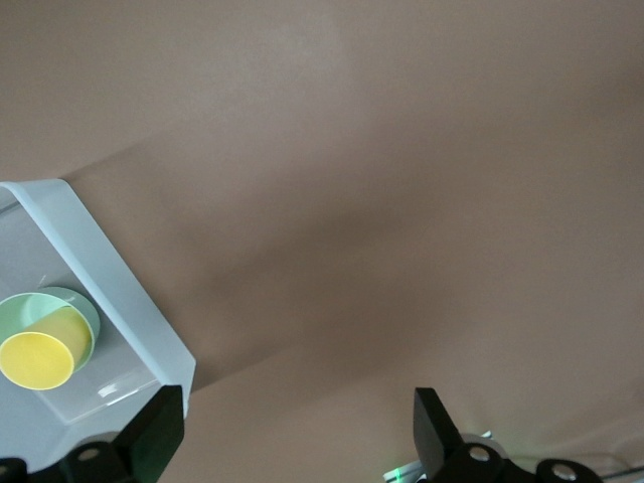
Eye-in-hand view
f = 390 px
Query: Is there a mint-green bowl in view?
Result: Yes.
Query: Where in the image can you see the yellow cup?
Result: (40, 358)
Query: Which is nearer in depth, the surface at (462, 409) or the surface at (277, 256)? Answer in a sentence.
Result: The surface at (277, 256) is nearer the lens.
